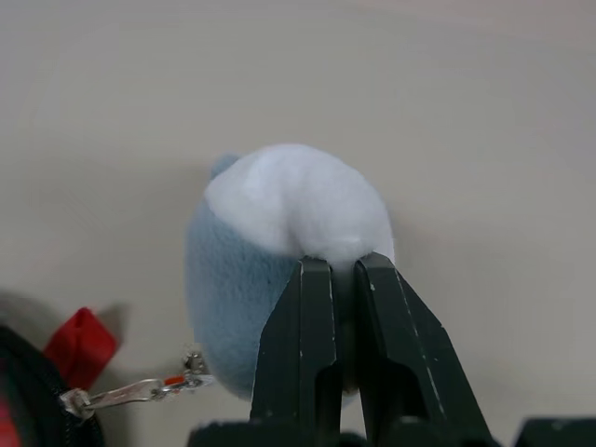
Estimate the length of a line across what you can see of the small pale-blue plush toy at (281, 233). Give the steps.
Physical size ≈ 6.4 cm
Endpoints: (190, 321), (351, 167)
Size in pixels = sqrt((351 - 190)^2 + (321 - 167)^2) = 223 px
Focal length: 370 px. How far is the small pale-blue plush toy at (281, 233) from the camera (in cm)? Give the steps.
Depth = focal length * physical size / size in pixels = 370 * 6.4 / 223 = 10.6 cm
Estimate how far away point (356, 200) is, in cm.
9.4
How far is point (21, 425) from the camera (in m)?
0.122
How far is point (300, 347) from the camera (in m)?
0.062
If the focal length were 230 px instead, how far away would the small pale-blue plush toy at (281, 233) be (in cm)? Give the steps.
Depth = focal length * physical size / size in pixels = 230 * 6.4 / 223 = 6.6 cm
